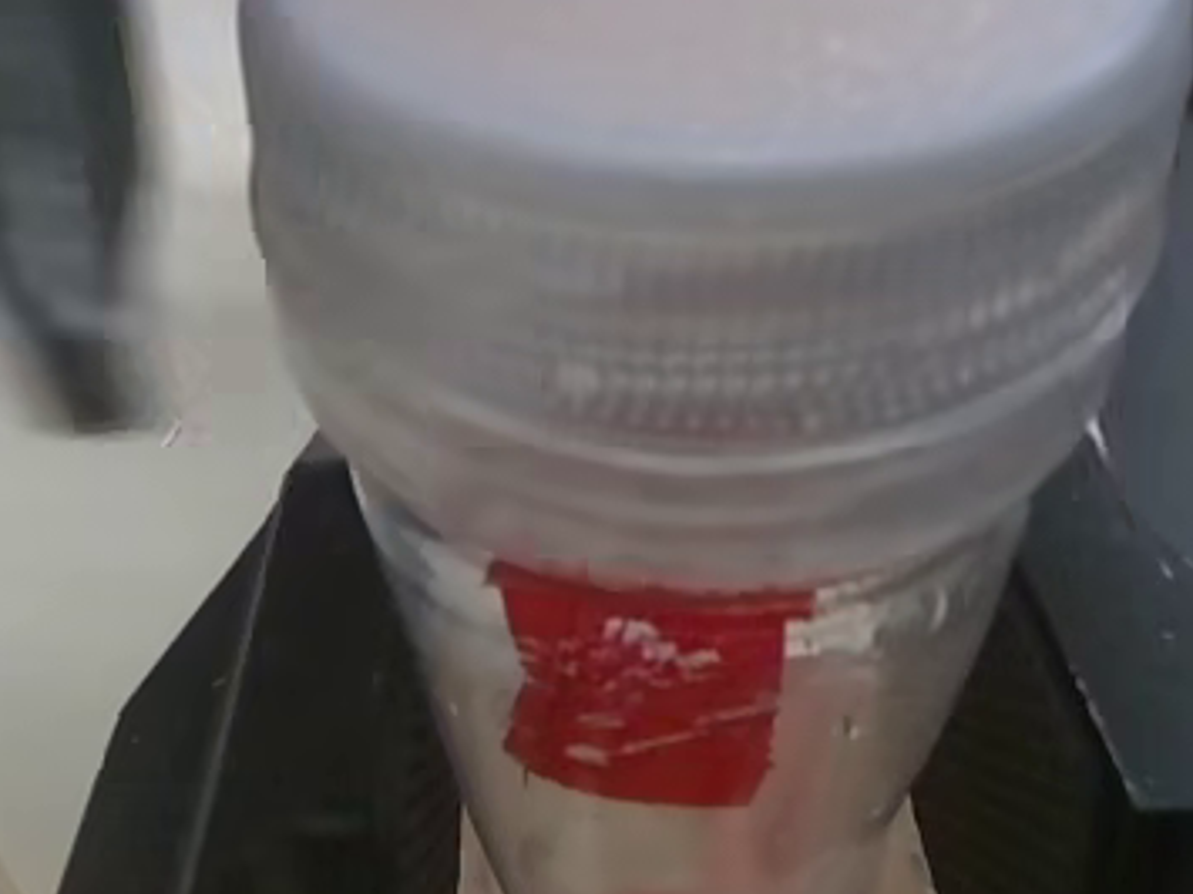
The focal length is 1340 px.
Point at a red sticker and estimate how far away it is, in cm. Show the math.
Pixel: (650, 697)
Edges: (524, 677), (778, 704)
Apparent size = √((778 - 524)² + (704 - 677)²) = 255 px
Physical size ≈ 1.1 cm
Distance = focal length · physical size / apparent size = 1340 · 1.1 / 255 = 5.8 cm
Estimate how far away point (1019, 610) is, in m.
0.061
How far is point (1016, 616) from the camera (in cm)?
6.1
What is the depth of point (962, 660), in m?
0.061
